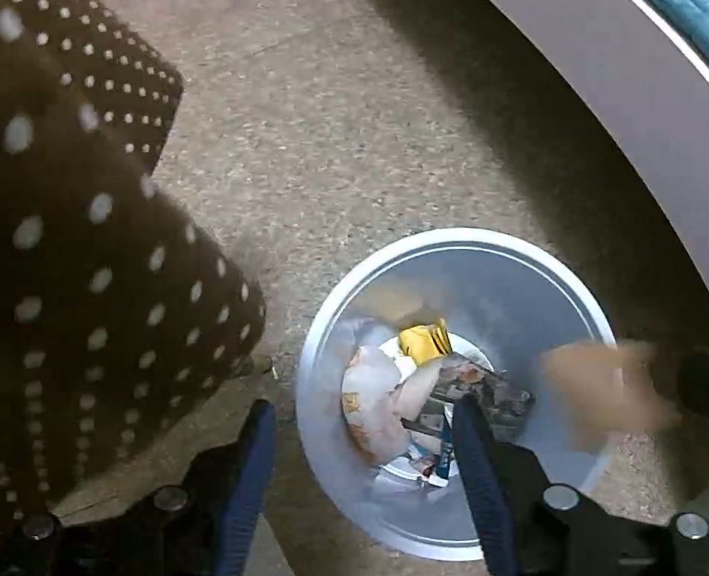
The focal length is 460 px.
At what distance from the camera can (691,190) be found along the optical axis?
11.42 inches

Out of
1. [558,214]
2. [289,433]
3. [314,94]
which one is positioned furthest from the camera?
[314,94]

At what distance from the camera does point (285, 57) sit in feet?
2.37

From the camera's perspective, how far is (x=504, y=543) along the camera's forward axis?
69 mm

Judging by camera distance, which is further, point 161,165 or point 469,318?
point 161,165

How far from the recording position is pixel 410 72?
701 millimetres

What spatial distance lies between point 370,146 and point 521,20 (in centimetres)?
31.7

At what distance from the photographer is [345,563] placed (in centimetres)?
50.1

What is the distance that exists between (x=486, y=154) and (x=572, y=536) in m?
0.66

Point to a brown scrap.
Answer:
(599,385)

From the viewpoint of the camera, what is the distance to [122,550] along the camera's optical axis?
59 mm

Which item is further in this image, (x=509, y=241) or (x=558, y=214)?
(x=558, y=214)

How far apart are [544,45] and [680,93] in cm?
16.3

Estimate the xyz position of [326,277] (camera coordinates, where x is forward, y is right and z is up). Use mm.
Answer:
(608, -36, 13)

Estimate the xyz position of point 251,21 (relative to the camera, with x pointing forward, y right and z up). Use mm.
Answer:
(757, -196, 506)

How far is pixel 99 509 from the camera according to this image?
1.721 ft

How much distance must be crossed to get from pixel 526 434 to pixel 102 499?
56.1cm

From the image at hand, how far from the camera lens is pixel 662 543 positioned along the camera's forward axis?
6.1cm
